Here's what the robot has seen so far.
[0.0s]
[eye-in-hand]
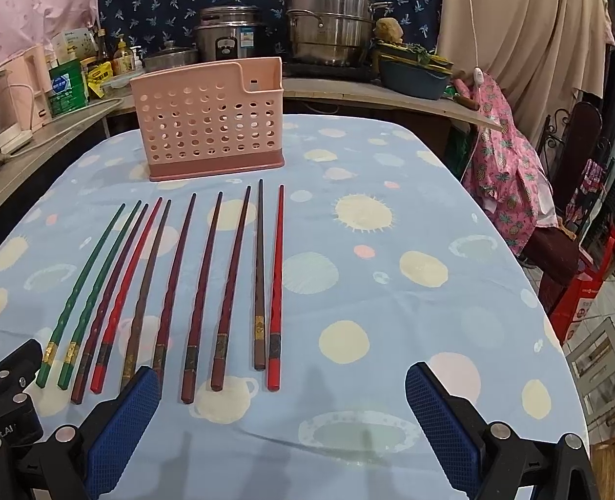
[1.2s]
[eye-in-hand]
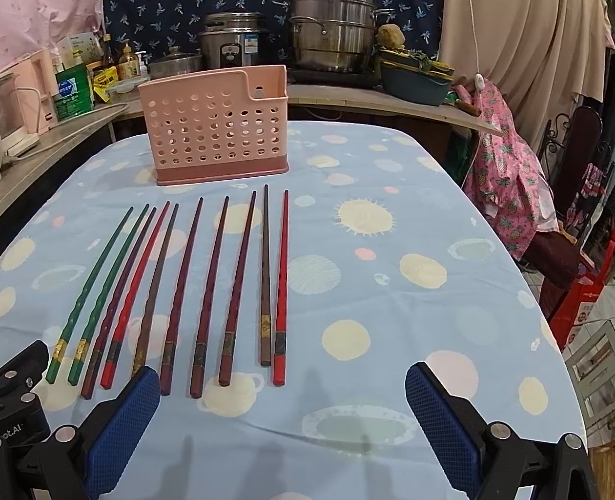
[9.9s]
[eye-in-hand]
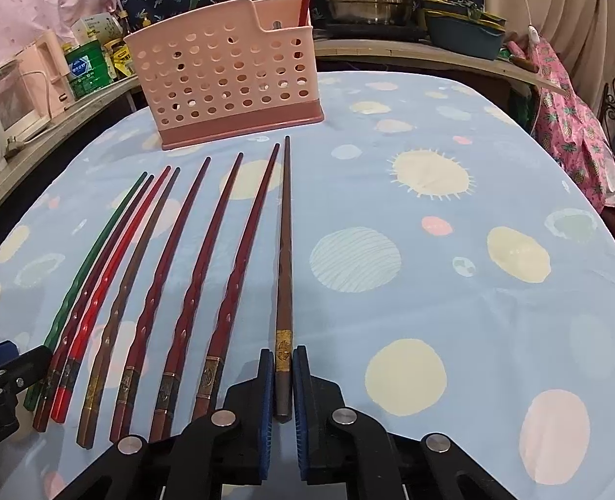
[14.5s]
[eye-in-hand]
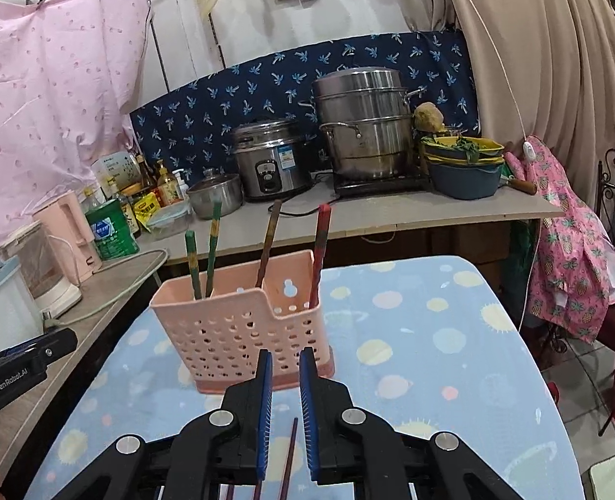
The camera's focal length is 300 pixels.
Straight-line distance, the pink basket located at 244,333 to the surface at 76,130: 109.0cm.
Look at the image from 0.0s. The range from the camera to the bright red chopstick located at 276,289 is 23.3cm.
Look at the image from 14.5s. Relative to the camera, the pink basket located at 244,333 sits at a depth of 30.6cm.
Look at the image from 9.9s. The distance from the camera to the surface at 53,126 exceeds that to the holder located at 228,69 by 12.7cm.
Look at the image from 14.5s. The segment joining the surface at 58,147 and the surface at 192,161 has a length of 60.9cm.
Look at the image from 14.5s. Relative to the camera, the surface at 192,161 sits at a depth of 124.0cm.
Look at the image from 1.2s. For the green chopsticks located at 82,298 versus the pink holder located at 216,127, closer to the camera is the green chopsticks.
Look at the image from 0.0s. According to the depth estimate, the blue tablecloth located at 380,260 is 26.6cm from the camera.
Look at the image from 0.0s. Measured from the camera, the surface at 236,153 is 36.6cm away.
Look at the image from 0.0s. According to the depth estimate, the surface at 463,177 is 91.2cm from the camera.
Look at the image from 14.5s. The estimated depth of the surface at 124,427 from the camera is 30.3cm.
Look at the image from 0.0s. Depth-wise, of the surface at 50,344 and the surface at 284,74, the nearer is the surface at 50,344.
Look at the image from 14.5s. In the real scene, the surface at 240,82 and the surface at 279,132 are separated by 36.5cm, point to point.
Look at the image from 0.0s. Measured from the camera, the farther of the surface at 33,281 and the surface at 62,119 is the surface at 62,119.
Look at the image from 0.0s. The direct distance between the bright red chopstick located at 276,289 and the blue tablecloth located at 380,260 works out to 9.8cm.
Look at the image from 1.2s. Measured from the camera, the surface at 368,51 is 82.2cm away.
